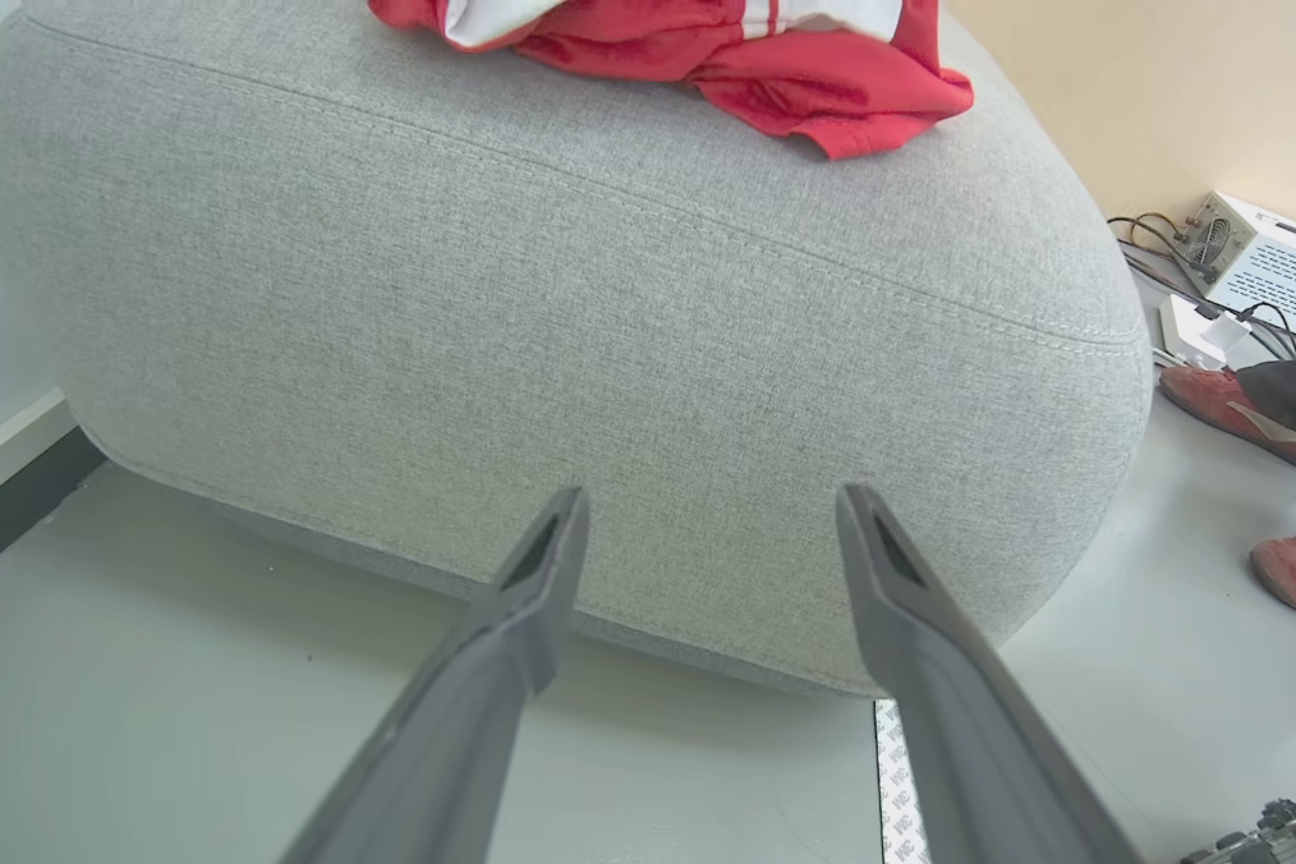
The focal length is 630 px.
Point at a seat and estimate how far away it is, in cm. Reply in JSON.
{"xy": [525, 283], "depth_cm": 22.9}
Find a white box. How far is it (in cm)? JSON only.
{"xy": [1280, 254], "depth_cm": 108.5}
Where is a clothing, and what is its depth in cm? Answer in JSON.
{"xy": [757, 51], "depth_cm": 22.7}
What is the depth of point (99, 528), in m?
0.392
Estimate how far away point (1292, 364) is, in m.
0.797
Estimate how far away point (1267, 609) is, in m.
0.627
